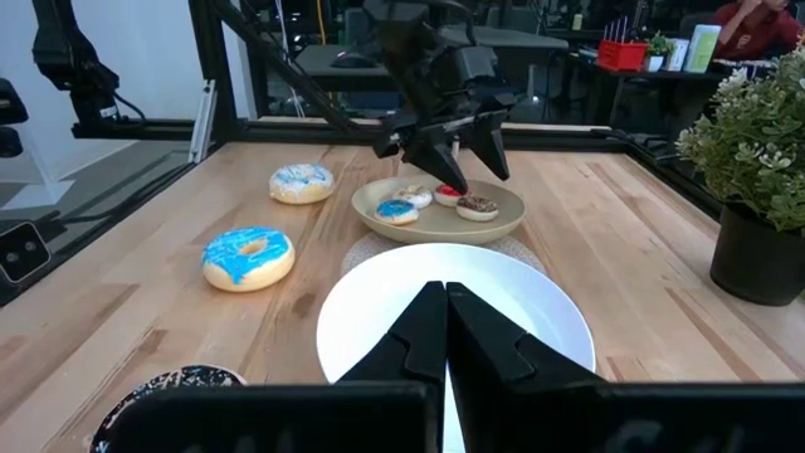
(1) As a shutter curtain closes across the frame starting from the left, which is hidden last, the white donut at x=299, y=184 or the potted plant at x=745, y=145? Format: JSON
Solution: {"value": "the potted plant"}
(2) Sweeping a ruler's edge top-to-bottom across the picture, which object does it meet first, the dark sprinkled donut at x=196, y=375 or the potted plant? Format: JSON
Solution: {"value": "the potted plant"}
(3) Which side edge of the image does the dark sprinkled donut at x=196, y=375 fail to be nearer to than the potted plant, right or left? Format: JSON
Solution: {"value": "right"}
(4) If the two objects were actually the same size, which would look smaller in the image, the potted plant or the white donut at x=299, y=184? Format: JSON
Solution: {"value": "the white donut"}
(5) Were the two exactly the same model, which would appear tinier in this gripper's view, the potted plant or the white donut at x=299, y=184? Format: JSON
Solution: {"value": "the white donut"}
